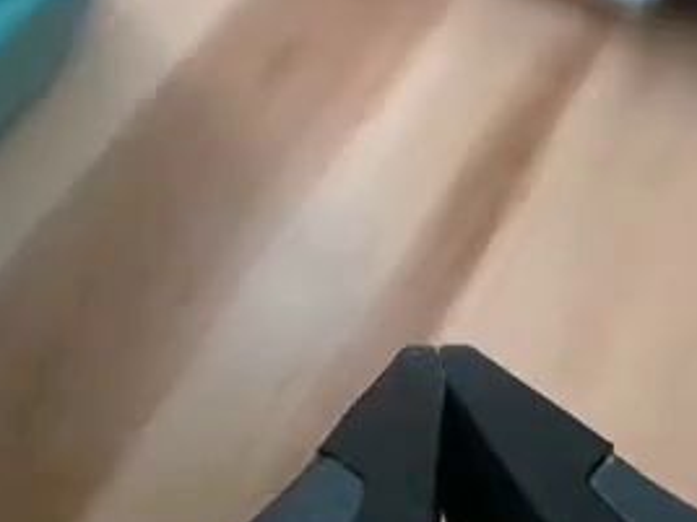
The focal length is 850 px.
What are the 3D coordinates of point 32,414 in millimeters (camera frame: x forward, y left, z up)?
(172, 63, -31)

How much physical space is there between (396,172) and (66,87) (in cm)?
8.1

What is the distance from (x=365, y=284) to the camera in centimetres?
20.2

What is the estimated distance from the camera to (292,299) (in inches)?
7.68

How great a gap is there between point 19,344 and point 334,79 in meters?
0.099

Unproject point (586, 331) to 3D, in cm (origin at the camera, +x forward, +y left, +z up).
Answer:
(21.7, -6.2, -1.8)

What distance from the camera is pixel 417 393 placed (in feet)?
0.291

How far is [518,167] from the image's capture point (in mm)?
224

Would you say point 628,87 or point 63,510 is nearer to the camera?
point 63,510

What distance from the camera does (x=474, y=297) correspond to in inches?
8.25

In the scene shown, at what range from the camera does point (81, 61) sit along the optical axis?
7.72 inches

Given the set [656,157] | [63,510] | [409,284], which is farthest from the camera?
[656,157]

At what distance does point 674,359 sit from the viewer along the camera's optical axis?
0.729 ft

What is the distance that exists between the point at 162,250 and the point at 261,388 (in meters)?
0.038

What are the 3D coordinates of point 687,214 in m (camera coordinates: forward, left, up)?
(0.238, -0.097, 0.013)

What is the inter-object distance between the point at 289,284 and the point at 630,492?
0.441 feet

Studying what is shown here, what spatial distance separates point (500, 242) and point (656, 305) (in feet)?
0.158

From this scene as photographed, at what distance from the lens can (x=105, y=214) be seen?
0.188 metres

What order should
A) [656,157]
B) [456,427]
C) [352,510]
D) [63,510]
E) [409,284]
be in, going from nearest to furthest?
1. [352,510]
2. [456,427]
3. [63,510]
4. [409,284]
5. [656,157]

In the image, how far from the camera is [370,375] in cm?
19.6

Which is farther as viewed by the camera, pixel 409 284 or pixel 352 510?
pixel 409 284

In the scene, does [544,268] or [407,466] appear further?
[544,268]

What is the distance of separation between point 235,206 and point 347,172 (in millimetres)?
30
